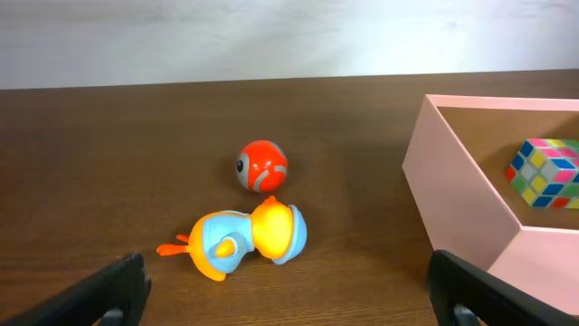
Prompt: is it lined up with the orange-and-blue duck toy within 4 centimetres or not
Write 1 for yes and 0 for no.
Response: 0

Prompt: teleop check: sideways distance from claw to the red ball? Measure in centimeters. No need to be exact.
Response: left: 3 centimetres

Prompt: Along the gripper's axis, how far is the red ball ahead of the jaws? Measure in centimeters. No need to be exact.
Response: 21 centimetres

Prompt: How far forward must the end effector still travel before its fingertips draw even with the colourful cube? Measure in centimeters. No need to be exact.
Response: 20 centimetres

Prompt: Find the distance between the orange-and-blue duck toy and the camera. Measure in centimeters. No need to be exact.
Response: 24 centimetres

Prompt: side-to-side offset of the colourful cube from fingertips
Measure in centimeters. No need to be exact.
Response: right: 27 centimetres

